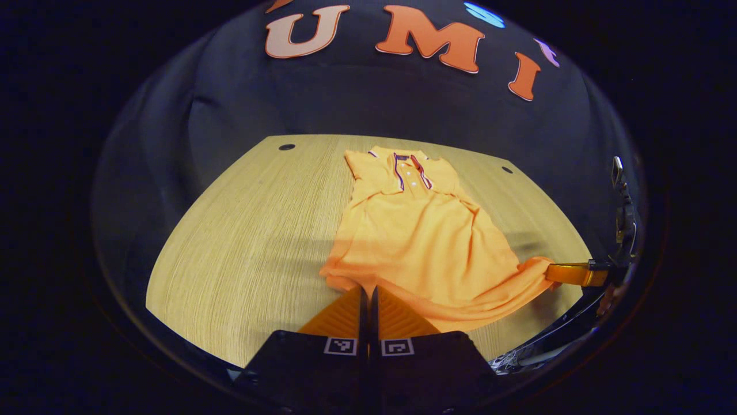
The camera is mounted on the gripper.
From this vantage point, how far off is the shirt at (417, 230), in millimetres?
295mm.
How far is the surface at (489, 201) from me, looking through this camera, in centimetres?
39.1cm.
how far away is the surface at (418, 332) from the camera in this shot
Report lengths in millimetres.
79mm.
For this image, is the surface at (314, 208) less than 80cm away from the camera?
Yep.
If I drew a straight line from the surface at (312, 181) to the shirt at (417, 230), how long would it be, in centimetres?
25.5cm.
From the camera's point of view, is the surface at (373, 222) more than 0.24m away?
Yep.
